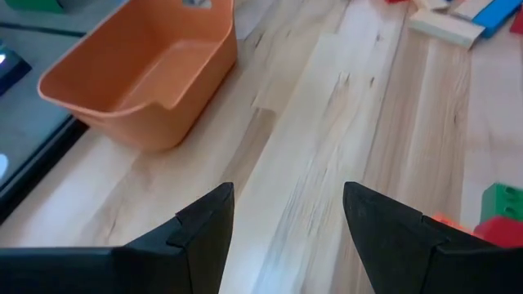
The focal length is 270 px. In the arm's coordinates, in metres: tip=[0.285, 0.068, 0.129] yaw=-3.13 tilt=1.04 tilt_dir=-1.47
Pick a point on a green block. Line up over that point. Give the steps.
Green block: at (502, 202)
Where the gripper would land: (303, 272)
Offset right in the picture: about 0.145 m
Offset up in the picture: about 0.034 m
Picture right, in the arm's axes = (cos(yaw), sin(yaw)) = (cos(-3.13), sin(-3.13)) = (-1.000, -0.012)
Picture up, in the arm's axes = (-sin(yaw), cos(yaw)) = (0.012, -1.000)
Move = offset right * picture right + offset up * picture up = 0.145 * (-1.000, -0.012) + 0.034 * (0.012, -1.000) = (-0.145, -0.036) m
New position = tip + move = (0.285, 0.068) + (-0.145, -0.036) = (0.140, 0.032) m
Length of the move = sqrt((-0.145)^2 + (-0.036)^2) = 0.149 m
Lined up before the move (within 0.02 m)? 0.149 >= 0.02, so no
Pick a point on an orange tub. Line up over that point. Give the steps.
Orange tub: at (135, 80)
Where the gripper would land: (303, 272)
Offset right in the picture: about -0.199 m
Offset up in the picture: about 0.240 m
Picture right, in the arm's axes = (cos(yaw), sin(yaw)) = (cos(-3.13), sin(-3.13)) = (-1.000, -0.012)
Picture up, in the arm's axes = (-sin(yaw), cos(yaw)) = (0.012, -1.000)
Move = offset right * picture right + offset up * picture up = -0.199 * (-1.000, -0.012) + 0.240 * (0.012, -1.000) = (0.202, -0.238) m
New position = tip + move = (0.285, 0.068) + (0.202, -0.238) = (0.487, -0.170) m
Length of the move = sqrt(0.202^2 + (-0.238)^2) = 0.312 m
Lined up before the move (within 0.02 m)? 0.312 >= 0.02, so no
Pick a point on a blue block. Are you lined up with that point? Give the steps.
Blue block: at (493, 16)
Where the gripper would land: (303, 272)
Offset right in the picture: about 0.240 m
Offset up in the picture: about 0.249 m
Picture right, in the arm's axes = (cos(yaw), sin(yaw)) = (cos(-3.13), sin(-3.13)) = (-1.000, -0.012)
Picture up, in the arm's axes = (-sin(yaw), cos(yaw)) = (0.012, -1.000)
Move = offset right * picture right + offset up * picture up = 0.240 * (-1.000, -0.012) + 0.249 * (0.012, -1.000) = (-0.237, -0.252) m
New position = tip + move = (0.285, 0.068) + (-0.237, -0.252) = (0.048, -0.184) m
Length of the move = sqrt((-0.237)^2 + (-0.252)^2) = 0.346 m
Lined up (within 0.02 m)? 0.346 >= 0.02, so no
